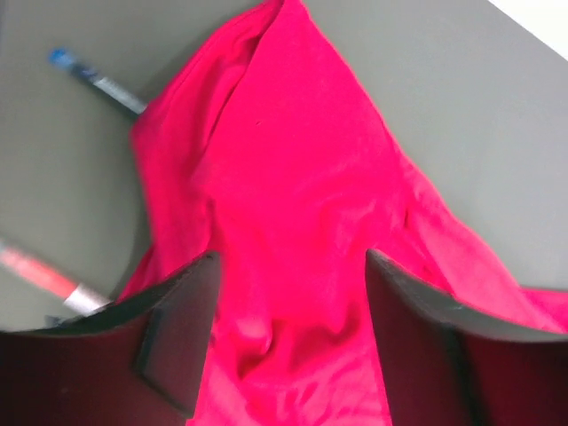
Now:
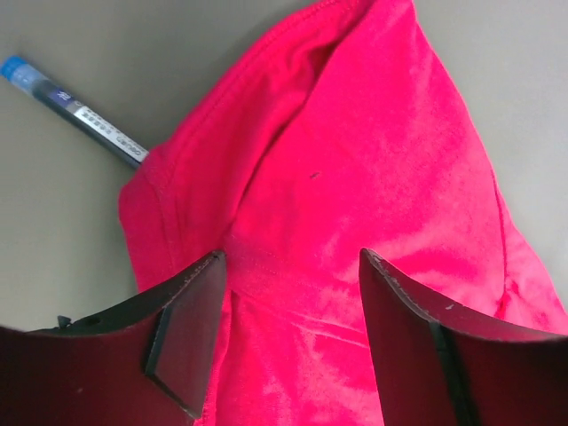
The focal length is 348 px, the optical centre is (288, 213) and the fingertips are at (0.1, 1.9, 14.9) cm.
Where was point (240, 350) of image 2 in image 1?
[219, 244]
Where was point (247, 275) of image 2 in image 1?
[220, 189]
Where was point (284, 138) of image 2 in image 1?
[234, 96]
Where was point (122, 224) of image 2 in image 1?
[133, 154]
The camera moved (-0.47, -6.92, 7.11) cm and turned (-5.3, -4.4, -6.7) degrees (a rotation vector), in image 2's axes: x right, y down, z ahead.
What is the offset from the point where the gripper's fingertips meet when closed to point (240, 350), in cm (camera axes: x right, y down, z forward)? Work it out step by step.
Match in image 1: (219, 244)
Lens distortion: small
With the camera's turn undone = (219, 244) rotated by (5.3, 4.4, 6.7) degrees = (245, 205)
Disparity in y = 205 - 350 = -145 px
Pixels from centre = 205 - 213 = -8 px
Depth = (focal length × move down - pixels from centre × move ahead) / disparity = (348 × (-6.92) - (-8) × 7.11) / (-145) = (-2408.16 - (-56.88)) / (-145) = -2351.28 / (-145) = 16.2 cm
Right of the camera = (x - centre x) × depth / focal length = (240 - 288) × 16.2 / 348 = -2.2 cm
Down from the camera = (y - centre y) × depth / focal length = (350 - 213) × 16.2 / 348 = 6.4 cm
Offset = (right, down, depth) - fingertips = (-2.2, 6.4, 16.2) - (0.1, 1.9, 14.9) = (-2.3, 4.5, 1.3) cm
Between the fingers? no
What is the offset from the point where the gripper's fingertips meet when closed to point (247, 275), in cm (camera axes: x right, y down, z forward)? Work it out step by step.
Match in image 1: (220, 189)
Lens distortion: small
With the camera's turn undone = (220, 189) rotated by (5.3, 4.4, 6.7) degrees = (252, 151)
Disparity in y = 151 - 275 = -124 px
Pixels from centre = 151 - 213 = -62 px
Depth = (focal length × move down - pixels from centre × move ahead) / disparity = (348 × (-6.92) - (-62) × 7.11) / (-124) = (-2408.16 - (-440.82)) / (-124) = -1967.34 / (-124) = 15.9 cm
Right of the camera = (x - centre x) × depth / focal length = (247 - 288) × 15.9 / 348 = -1.9 cm
Down from the camera = (y - centre y) × depth / focal length = (275 - 213) × 15.9 / 348 = 2.8 cm
Offset = (right, down, depth) - fingertips = (-1.9, 2.8, 15.9) - (0.1, 1.9, 14.9) = (-2.0, 0.9, 1.0) cm
Between the fingers? maybe
